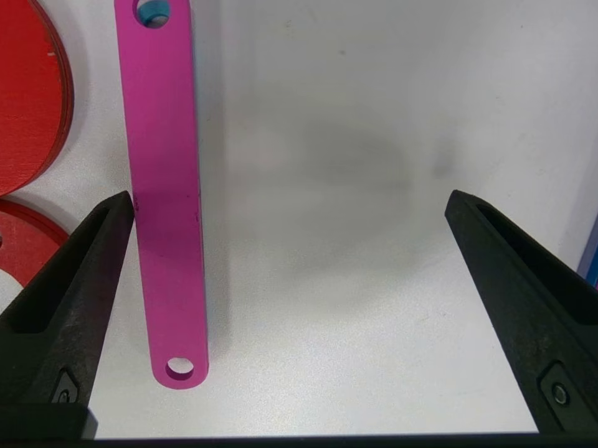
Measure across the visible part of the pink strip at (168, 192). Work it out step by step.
Physical size ≈ 2.0 cm
Edge pixels: (132, 196), (199, 190)
Size in pixels = sqrt((199 - 132)^2 + (196 - 190)^2) = 67 px
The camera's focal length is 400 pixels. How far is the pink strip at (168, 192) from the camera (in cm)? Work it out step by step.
Depth = focal length * physical size / size in pixels = 400 * 2.0 / 67 = 11.9 cm
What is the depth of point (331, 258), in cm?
14.1
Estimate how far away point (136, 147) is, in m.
0.117
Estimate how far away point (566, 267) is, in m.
0.085
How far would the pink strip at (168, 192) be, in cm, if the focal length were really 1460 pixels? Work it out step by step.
Depth = focal length * physical size / size in pixels = 1460 * 2.0 / 67 = 43.6 cm
